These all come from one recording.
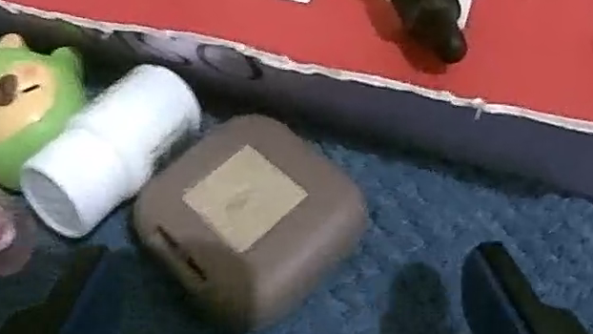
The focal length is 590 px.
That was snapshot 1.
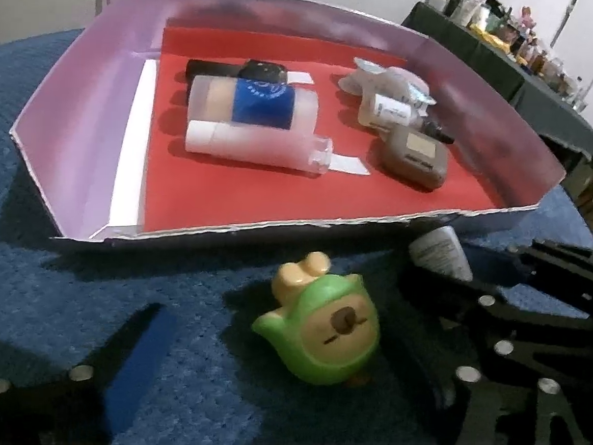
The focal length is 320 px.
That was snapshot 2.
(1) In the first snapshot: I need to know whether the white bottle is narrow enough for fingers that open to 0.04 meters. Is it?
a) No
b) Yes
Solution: b
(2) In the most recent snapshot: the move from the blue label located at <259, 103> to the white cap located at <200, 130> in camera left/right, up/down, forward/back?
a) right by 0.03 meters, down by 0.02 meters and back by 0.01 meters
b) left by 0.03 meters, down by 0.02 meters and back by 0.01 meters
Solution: b
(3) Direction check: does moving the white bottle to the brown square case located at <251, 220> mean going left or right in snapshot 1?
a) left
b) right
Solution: b
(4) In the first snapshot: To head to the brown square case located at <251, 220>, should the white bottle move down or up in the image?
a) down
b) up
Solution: a
